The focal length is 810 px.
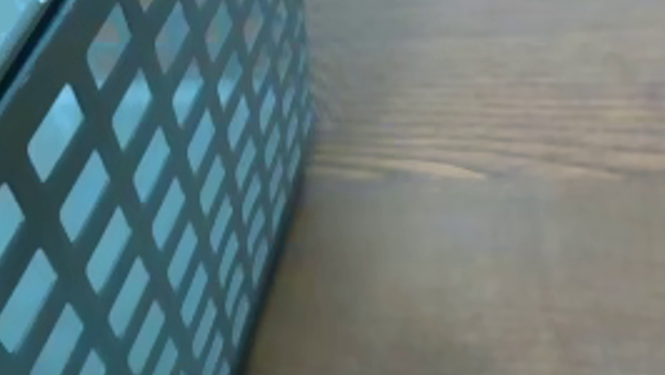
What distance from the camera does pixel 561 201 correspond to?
47.6 centimetres

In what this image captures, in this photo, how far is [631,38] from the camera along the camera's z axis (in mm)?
565

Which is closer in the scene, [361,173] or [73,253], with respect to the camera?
[73,253]

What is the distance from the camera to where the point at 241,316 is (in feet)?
1.26

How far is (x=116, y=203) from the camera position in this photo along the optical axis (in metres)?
0.23

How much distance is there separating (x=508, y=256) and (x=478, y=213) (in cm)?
3.5

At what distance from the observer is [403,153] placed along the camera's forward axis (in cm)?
52.1

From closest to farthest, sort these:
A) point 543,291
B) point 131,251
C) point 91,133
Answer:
point 91,133
point 131,251
point 543,291

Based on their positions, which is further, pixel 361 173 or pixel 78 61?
pixel 361 173

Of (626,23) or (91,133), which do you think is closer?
(91,133)

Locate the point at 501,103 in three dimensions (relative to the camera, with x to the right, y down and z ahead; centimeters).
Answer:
(10.5, -5.2, 53.9)

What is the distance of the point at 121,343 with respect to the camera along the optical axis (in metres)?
0.25

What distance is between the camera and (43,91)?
0.18 metres

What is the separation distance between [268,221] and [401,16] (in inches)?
10.58

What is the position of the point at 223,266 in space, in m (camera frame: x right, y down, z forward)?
(-0.047, 0.034, 0.342)

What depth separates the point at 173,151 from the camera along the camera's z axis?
0.27 meters

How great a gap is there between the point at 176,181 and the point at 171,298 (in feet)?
0.14

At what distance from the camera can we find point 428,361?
41.3cm

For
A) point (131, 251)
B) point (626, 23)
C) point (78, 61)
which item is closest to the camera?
point (78, 61)

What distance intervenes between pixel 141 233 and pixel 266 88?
141mm

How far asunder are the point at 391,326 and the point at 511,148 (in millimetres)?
145

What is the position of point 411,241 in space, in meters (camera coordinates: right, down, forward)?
(0.043, 0.031, 0.471)

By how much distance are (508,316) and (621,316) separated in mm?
54
